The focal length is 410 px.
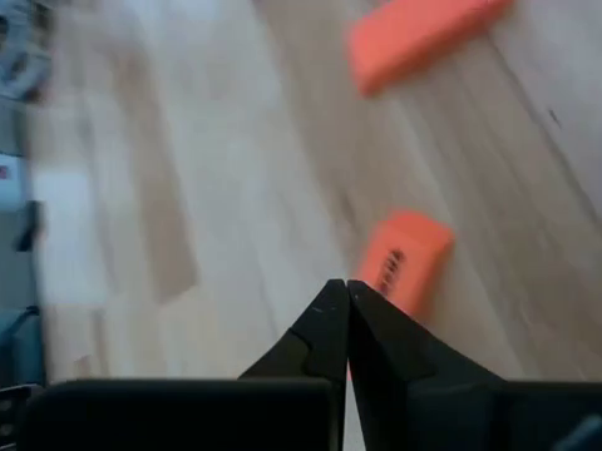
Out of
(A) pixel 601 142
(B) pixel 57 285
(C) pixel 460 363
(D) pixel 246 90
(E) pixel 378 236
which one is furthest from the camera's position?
(B) pixel 57 285

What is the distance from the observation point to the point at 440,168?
0.427ft

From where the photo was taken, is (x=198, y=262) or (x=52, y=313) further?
(x=52, y=313)

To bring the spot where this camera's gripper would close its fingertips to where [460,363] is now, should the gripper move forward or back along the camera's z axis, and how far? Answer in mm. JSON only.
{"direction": "back", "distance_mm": 47}

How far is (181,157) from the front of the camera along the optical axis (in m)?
0.229

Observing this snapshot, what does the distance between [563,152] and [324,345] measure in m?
0.087

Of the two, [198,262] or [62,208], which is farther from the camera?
[62,208]

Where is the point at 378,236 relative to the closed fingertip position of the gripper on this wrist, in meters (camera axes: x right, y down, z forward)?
(0.013, -0.015, 0.023)

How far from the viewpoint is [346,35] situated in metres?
0.157

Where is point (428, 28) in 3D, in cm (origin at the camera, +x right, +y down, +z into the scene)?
(3.9, -6.0, 12.3)

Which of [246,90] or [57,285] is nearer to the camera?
[246,90]

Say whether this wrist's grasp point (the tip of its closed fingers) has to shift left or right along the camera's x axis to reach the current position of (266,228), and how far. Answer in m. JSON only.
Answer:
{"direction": "left", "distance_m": 0.028}

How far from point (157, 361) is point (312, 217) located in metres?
0.140

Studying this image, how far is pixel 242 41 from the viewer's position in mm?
198

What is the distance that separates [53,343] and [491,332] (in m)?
0.356

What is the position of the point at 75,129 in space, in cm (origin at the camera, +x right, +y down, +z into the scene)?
(-18.4, -7.8, 33.3)

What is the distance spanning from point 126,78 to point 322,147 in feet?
0.609

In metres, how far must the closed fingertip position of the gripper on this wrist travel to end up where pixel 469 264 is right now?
0.042

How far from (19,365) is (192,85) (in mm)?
287

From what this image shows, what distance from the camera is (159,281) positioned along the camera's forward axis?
9.35 inches

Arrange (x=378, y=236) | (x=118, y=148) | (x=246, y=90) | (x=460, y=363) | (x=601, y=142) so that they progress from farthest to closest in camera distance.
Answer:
(x=118, y=148) → (x=246, y=90) → (x=378, y=236) → (x=601, y=142) → (x=460, y=363)

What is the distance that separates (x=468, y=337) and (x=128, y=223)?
22.0 cm

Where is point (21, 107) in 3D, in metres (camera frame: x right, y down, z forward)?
(-0.298, -0.126, 0.435)

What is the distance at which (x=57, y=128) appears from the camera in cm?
36.3

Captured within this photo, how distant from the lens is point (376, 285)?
0.131 m

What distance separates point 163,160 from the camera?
24.1 centimetres

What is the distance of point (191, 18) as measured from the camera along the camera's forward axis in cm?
22.9
